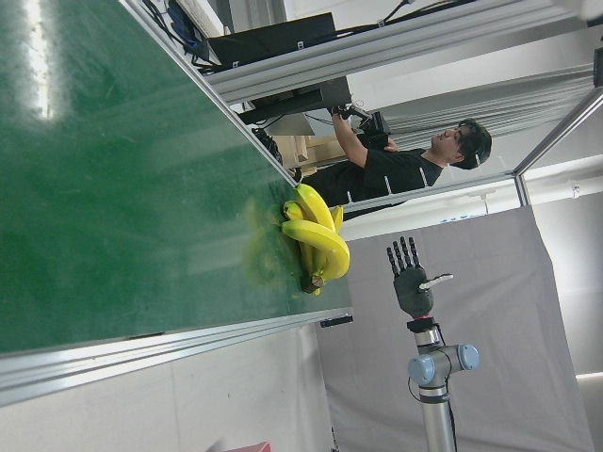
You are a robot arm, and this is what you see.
Q: Does the surface at (228, 425) sit beyond the 2000 mm mark from the camera? Answer yes or no.
A: No
Q: distance camera the surface at (431, 379)
I need it in mm.
A: It's roughly 1147 mm from the lens.
Q: Which of the surface at (126, 136) and the surface at (443, 284) is at the greater distance from the camera?
A: The surface at (443, 284), by depth.
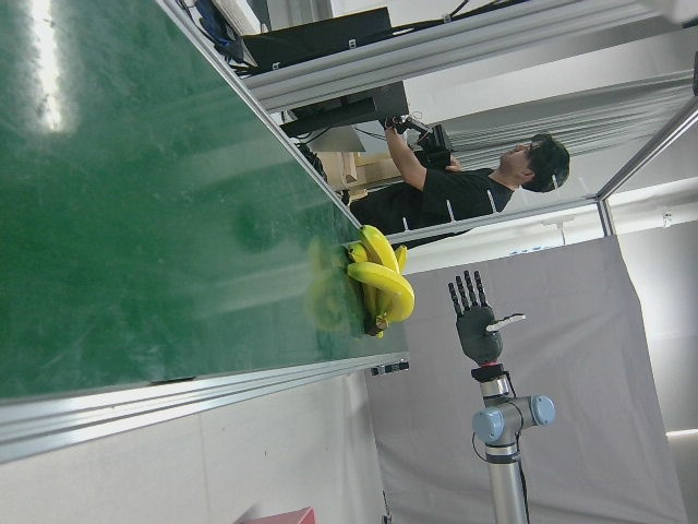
Q: Does the surface at (428, 370) sit beyond the 3000 mm mark from the camera? Answer yes or no.
A: No
Q: distance camera the surface at (1, 152)
I need it in mm.
A: It's roughly 183 mm from the lens.
Q: Which of the surface at (385, 75) and the surface at (35, 163) is at the greater distance from the camera?
A: The surface at (385, 75), by depth.
